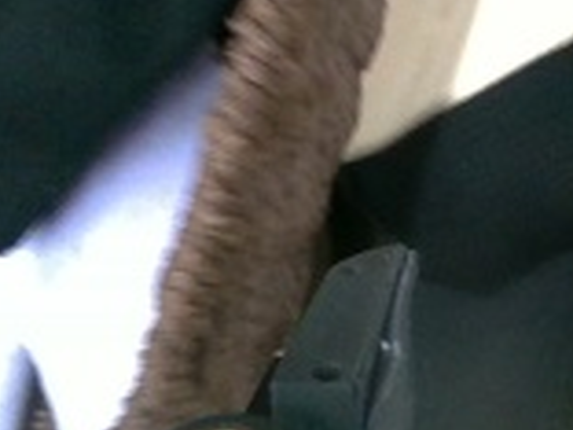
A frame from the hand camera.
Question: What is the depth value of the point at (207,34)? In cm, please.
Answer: 17.9 centimetres

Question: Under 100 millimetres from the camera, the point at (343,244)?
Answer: no

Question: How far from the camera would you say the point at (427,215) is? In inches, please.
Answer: 9.2 inches

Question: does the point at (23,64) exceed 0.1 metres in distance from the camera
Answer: yes

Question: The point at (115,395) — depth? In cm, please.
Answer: 21.7 centimetres

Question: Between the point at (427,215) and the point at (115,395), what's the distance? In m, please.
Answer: 0.098 metres

